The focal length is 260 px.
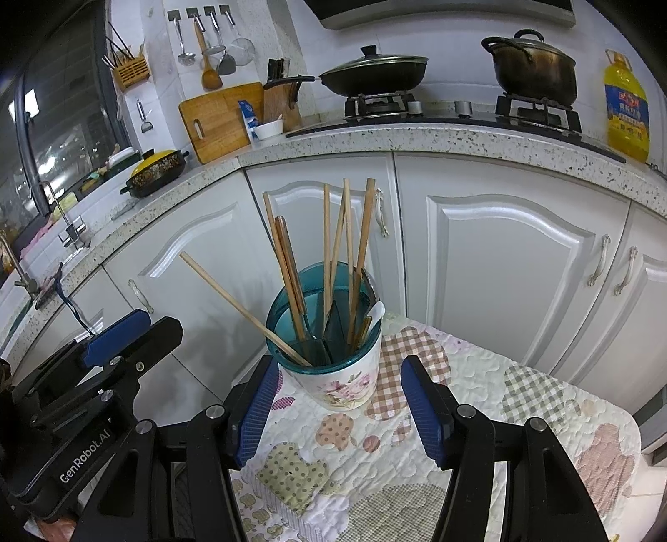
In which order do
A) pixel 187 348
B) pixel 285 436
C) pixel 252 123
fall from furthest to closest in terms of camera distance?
1. pixel 252 123
2. pixel 187 348
3. pixel 285 436

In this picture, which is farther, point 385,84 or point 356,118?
point 356,118

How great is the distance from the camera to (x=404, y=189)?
0.438 m

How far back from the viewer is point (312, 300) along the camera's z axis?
0.301 m

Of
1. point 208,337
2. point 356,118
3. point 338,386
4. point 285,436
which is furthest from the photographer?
point 208,337

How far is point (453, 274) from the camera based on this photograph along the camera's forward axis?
0.497 m

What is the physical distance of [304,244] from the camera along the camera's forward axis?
726mm

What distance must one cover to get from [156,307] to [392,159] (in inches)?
24.97

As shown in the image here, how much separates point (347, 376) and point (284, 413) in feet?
0.458

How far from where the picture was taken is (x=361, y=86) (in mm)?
502

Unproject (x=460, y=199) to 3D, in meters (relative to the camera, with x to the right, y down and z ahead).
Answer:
(0.215, -0.167, 0.386)

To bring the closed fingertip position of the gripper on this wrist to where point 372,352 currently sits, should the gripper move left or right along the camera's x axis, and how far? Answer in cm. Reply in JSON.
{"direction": "right", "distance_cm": 3.2}

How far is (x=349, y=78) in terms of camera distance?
18.96 inches

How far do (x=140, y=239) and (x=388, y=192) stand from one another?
557 mm

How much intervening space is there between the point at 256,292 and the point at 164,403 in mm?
474

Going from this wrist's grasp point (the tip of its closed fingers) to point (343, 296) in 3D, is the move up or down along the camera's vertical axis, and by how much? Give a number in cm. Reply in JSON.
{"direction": "up", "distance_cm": 3.6}

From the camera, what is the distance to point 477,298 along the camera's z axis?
1.627 feet

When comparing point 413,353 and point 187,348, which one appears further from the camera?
point 187,348

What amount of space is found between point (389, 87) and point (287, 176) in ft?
1.208

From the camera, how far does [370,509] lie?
197 millimetres

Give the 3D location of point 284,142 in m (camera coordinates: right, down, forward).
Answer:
(-0.113, -0.335, 0.483)

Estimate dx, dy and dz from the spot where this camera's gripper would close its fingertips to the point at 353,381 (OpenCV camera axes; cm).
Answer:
(1.5, 4.6, 11.0)

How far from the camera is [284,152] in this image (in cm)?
49.7

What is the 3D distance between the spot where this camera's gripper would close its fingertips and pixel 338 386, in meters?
0.117

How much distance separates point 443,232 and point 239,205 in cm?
54.9

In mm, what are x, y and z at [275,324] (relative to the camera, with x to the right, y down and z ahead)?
(-65, 30, 271)

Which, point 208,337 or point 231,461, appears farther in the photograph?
point 208,337
